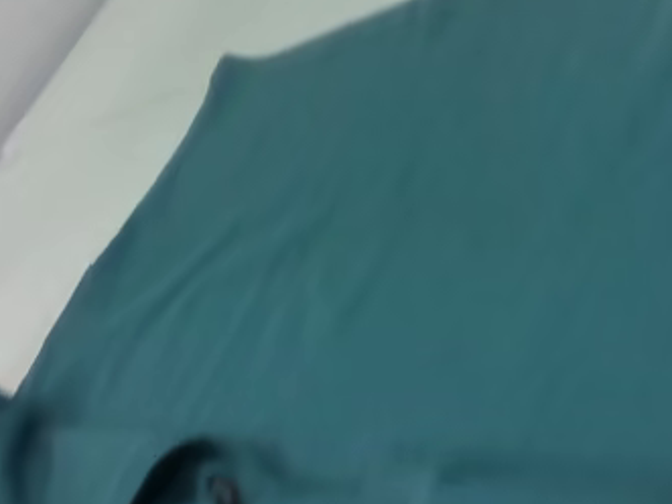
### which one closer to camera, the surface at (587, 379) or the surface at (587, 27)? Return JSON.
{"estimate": "surface at (587, 379)"}

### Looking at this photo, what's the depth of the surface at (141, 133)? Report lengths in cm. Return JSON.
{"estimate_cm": 82.7}

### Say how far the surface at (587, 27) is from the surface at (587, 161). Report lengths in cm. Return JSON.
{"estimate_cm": 8.5}

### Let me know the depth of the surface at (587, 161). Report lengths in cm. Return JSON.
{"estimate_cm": 42.9}

